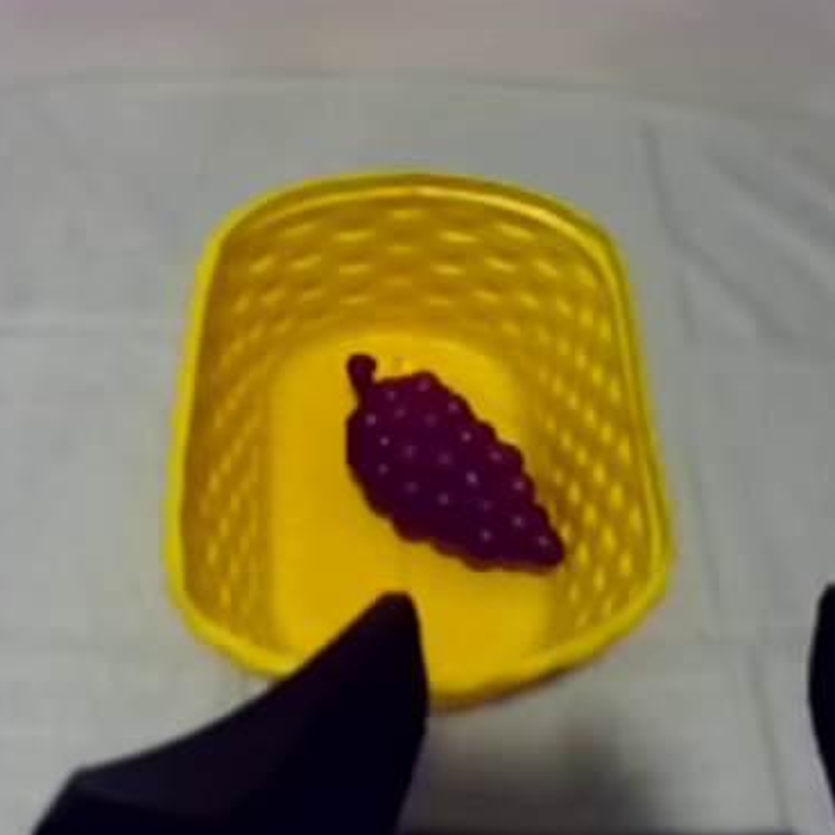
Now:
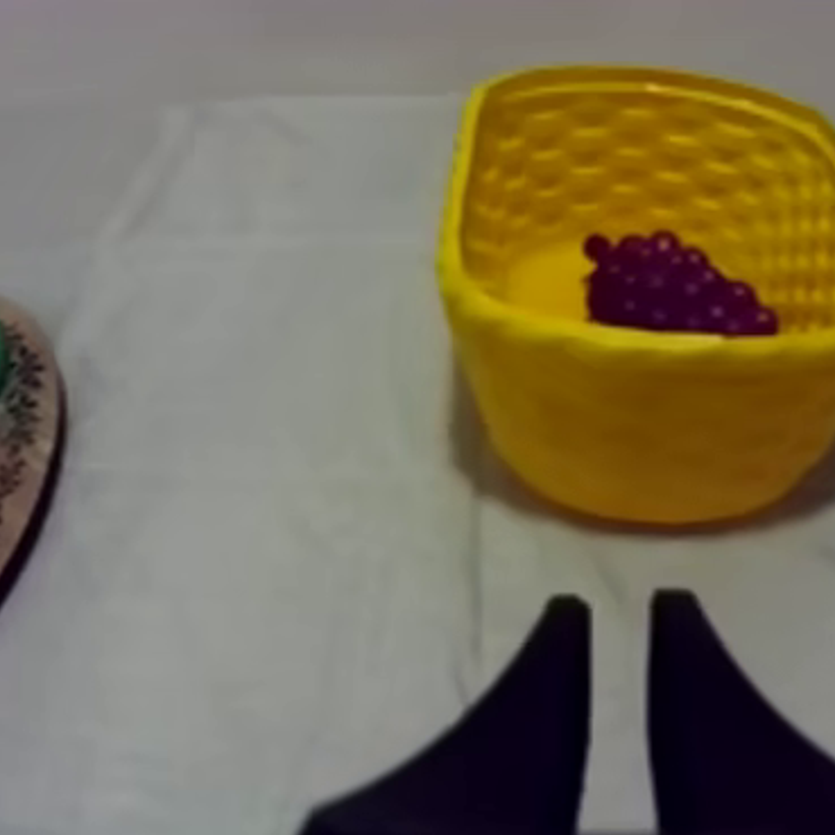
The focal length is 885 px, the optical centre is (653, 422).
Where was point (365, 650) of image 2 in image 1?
hidden
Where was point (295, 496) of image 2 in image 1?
[96, 665]
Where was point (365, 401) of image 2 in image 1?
[146, 547]
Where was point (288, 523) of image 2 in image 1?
[94, 695]
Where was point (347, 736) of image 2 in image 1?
out of view
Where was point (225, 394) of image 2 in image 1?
[18, 538]
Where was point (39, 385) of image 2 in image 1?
out of view
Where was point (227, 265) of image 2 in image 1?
[5, 352]
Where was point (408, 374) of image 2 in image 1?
hidden
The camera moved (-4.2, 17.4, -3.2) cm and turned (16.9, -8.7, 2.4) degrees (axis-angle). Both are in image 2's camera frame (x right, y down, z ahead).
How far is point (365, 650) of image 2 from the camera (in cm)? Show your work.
Same point in image 1: hidden, so can't triangulate
Depth by eye ≈ 28.8 cm
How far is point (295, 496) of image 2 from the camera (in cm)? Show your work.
Same point in image 1: (96, 665)
Lens distortion: too large to triangulate
Depth by eye ≈ 33.0 cm
